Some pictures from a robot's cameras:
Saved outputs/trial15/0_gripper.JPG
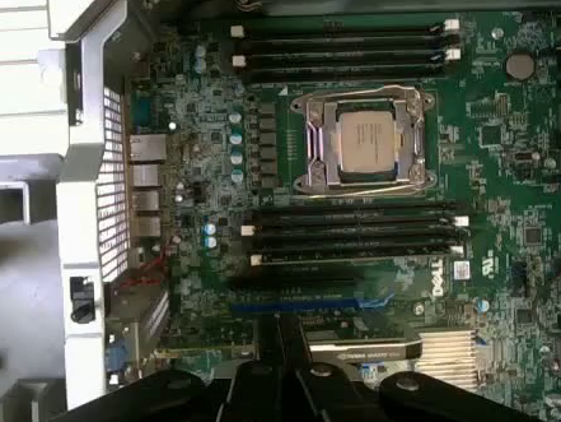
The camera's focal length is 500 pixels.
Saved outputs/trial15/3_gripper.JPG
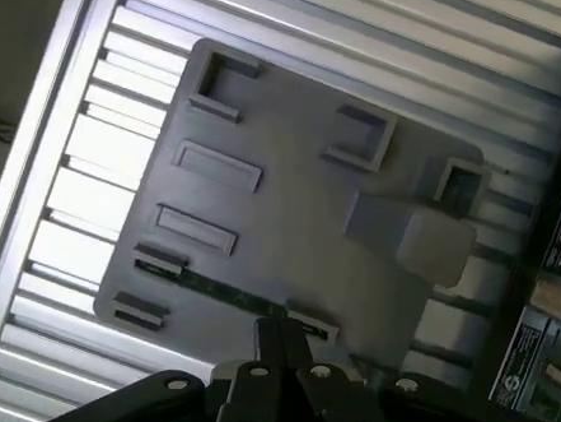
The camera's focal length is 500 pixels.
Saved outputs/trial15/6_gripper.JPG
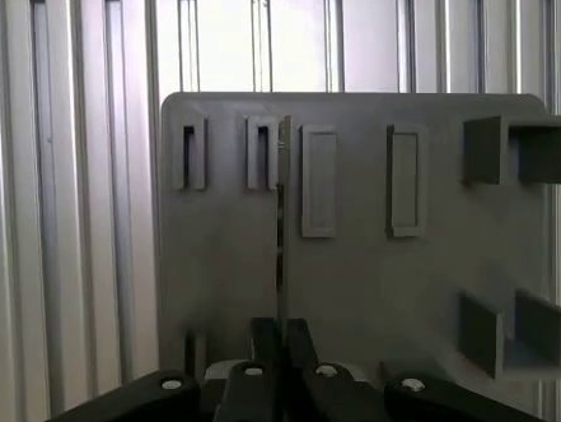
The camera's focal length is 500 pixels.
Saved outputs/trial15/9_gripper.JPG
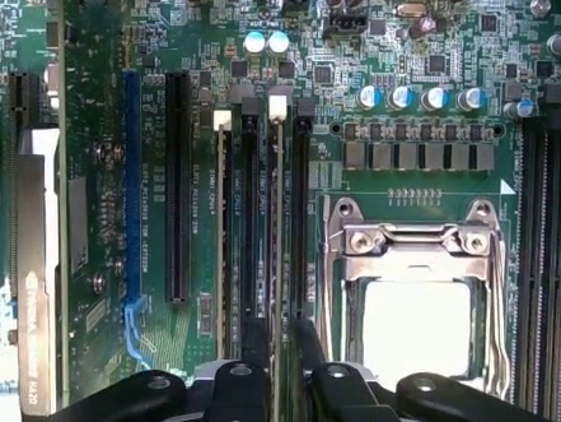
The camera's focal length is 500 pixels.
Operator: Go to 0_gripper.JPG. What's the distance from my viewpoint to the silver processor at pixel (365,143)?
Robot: 13.9 in
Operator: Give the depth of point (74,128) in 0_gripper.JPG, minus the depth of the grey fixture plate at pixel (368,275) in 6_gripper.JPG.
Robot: -2.4 in
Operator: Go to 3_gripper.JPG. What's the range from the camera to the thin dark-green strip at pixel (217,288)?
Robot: 13.4 in
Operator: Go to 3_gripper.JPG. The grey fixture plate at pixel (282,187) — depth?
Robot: 13.6 in
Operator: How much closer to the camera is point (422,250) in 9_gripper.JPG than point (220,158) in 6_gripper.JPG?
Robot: 2.2 in
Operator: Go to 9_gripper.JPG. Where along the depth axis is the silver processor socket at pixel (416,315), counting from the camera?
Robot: 8.1 in
